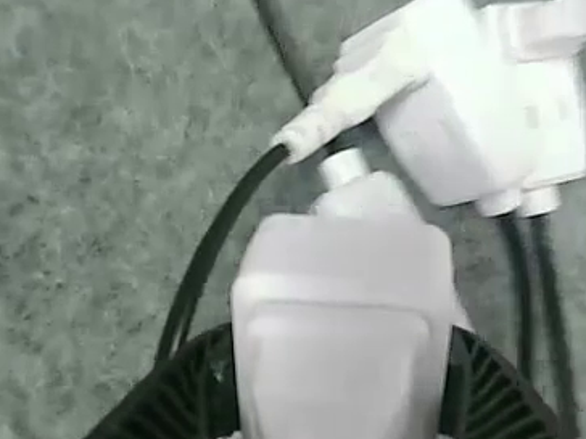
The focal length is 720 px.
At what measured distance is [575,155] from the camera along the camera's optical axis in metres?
0.185

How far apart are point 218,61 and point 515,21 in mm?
73

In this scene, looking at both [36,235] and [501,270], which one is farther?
[501,270]

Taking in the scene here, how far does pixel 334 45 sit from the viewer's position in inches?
7.18

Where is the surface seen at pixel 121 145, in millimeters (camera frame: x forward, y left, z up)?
(160, 36, 16)

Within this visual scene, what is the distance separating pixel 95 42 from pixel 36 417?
0.253ft

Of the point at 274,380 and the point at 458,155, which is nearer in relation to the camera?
the point at 274,380

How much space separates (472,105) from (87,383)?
0.103 metres

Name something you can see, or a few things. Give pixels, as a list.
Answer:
- plug (338, 303)

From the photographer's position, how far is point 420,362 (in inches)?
4.54

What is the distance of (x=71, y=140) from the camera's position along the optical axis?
156 mm

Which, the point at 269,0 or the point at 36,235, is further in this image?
the point at 269,0

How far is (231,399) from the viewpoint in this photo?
117mm

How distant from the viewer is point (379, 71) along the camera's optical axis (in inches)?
6.13

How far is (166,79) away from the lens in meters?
0.165

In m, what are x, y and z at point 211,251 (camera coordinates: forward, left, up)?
(0.131, 0.014, -0.006)

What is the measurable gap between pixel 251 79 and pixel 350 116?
0.101 ft

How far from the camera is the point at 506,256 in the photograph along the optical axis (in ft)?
0.650
